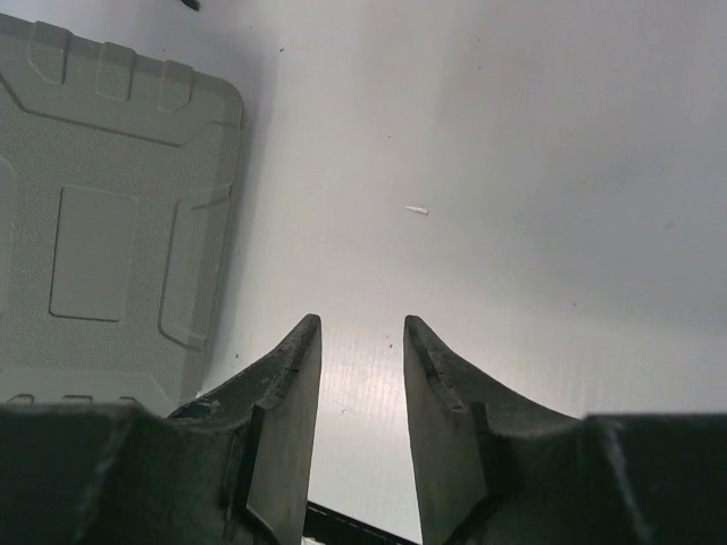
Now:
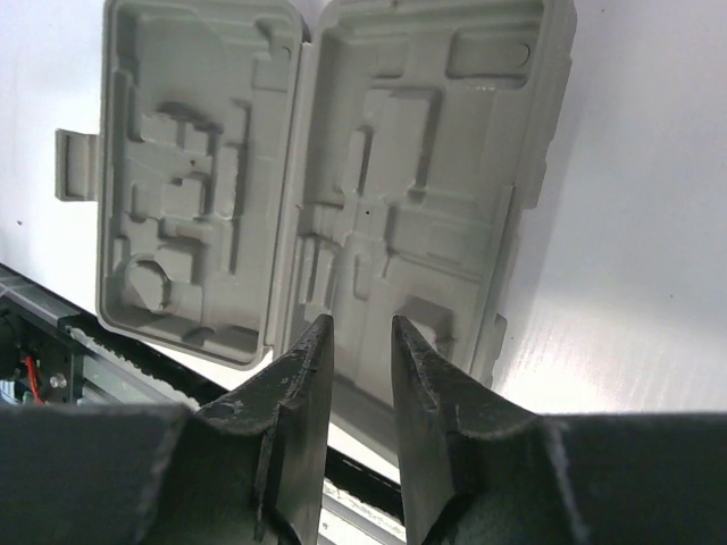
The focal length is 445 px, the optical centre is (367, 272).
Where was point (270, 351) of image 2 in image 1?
hidden
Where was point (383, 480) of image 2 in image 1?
[349, 522]
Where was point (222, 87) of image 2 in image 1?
hidden
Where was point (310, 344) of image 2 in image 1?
on the gripper
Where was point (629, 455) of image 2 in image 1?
on the gripper
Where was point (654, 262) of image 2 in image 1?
[554, 274]
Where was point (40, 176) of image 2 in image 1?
out of view
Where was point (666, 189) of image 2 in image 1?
[552, 209]
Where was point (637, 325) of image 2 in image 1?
[550, 332]
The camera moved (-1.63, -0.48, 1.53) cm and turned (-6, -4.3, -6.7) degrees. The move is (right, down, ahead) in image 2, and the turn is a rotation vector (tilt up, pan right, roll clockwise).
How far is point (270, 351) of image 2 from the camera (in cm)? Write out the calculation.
Same point in image 1: hidden, so can't triangulate
Estimated depth ≈ 26.3 cm
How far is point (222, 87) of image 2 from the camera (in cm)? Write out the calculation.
Same point in image 1: hidden, so can't triangulate
Estimated depth ≈ 26.2 cm
